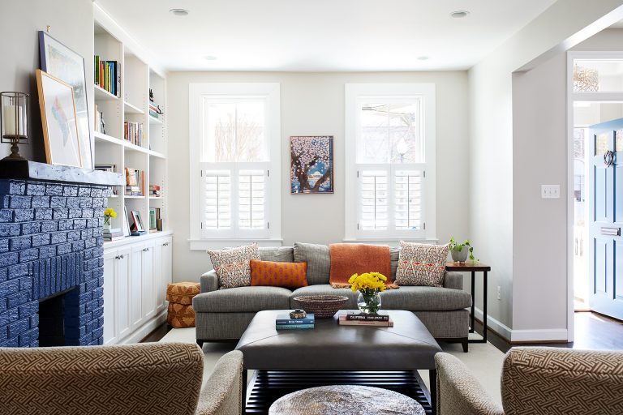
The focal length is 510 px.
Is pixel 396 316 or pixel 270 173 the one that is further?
pixel 270 173

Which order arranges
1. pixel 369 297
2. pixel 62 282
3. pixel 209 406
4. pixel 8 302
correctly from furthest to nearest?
pixel 369 297, pixel 62 282, pixel 8 302, pixel 209 406

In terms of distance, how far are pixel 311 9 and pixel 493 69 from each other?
2.09m

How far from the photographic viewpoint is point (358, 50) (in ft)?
15.9

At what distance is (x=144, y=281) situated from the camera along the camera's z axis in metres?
4.66

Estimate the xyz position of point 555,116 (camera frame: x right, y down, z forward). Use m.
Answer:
(2.16, -0.81, 4.48)

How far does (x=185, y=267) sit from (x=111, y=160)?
5.61 feet

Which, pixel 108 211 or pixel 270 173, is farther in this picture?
pixel 270 173

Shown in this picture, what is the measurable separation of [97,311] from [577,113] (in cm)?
567

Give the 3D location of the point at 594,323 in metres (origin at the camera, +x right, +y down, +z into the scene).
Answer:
(2.86, 1.17, 5.11)

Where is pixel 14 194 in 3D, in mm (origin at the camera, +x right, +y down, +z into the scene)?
(-1396, -59, 2373)

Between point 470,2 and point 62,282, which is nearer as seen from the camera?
point 62,282

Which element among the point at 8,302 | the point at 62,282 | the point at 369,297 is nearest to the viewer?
the point at 8,302

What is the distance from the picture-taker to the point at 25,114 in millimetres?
2496

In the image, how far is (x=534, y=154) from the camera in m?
4.46

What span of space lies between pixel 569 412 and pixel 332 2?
125 inches

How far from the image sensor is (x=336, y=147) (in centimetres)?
562

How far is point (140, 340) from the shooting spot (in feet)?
14.7

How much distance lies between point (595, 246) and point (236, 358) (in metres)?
4.93

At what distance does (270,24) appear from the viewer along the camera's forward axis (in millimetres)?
4102

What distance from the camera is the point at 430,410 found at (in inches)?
95.2

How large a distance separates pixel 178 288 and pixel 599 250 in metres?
4.47

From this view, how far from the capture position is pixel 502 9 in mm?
3791
